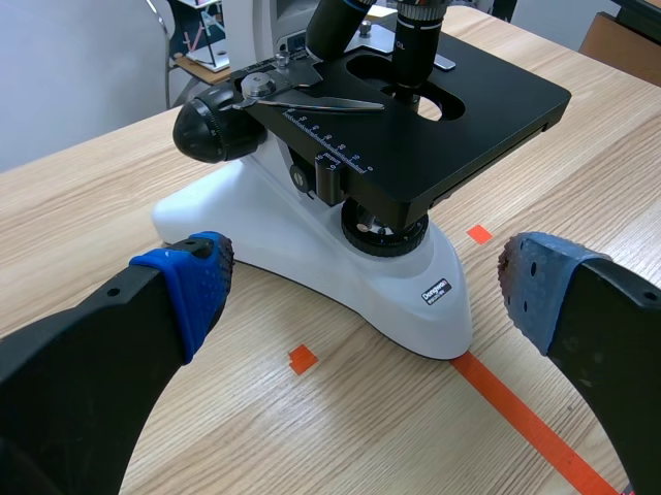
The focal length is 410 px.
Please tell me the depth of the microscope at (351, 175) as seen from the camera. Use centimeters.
around 18.8 cm
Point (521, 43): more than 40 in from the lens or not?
no
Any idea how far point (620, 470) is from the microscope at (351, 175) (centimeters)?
around 28.1 cm
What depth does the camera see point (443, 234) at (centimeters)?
around 32.5 cm
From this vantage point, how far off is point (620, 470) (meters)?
around 0.279 m
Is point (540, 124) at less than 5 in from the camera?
no
